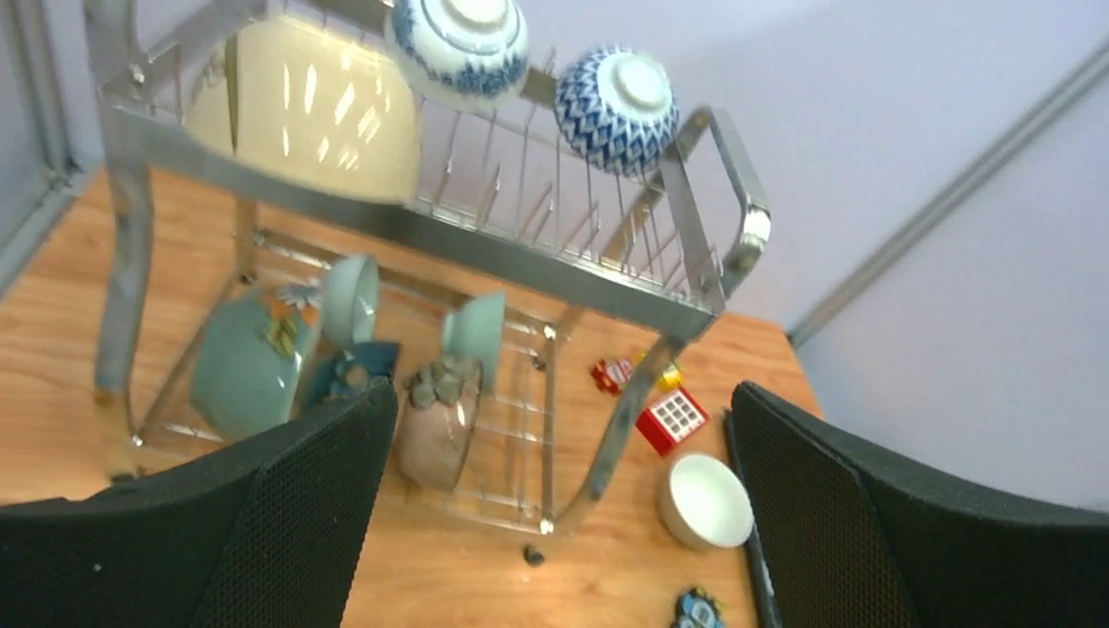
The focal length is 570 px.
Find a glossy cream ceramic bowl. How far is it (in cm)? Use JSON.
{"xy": [328, 117], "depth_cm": 25.3}
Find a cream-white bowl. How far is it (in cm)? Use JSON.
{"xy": [702, 493], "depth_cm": 71.4}
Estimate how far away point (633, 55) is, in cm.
46.3
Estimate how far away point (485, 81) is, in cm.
42.9
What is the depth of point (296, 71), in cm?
24.7
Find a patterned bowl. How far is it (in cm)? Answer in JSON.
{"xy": [614, 94], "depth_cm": 45.1}
